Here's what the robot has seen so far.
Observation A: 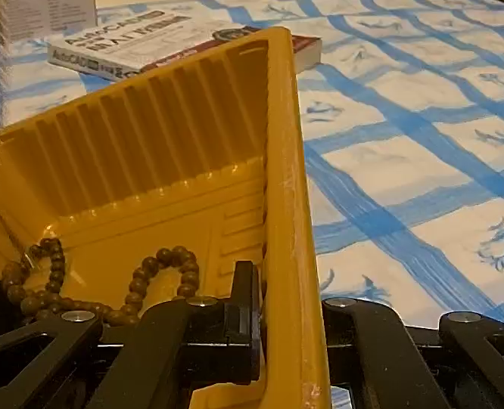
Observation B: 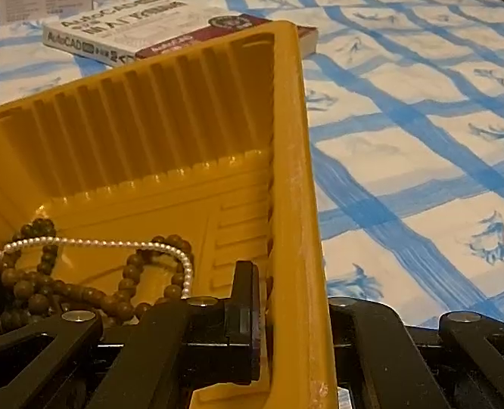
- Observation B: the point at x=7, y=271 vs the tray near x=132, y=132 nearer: the point at x=7, y=271
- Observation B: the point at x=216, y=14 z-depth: 66.0 cm
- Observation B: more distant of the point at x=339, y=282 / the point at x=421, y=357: the point at x=339, y=282
